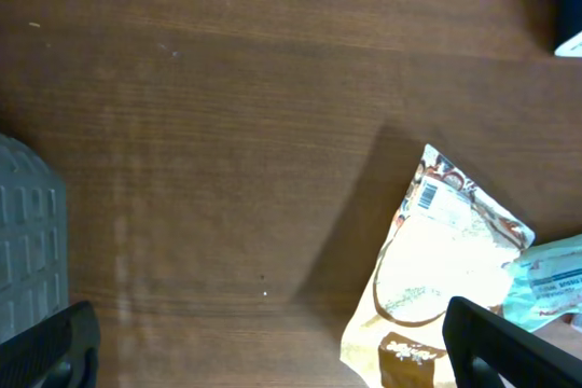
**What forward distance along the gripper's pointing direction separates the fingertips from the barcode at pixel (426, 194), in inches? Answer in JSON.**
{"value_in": 8.6}

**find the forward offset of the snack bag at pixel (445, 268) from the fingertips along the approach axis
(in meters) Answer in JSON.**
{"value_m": 0.188}

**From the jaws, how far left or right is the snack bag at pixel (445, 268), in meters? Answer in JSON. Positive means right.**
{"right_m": 0.159}

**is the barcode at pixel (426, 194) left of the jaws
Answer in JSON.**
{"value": false}

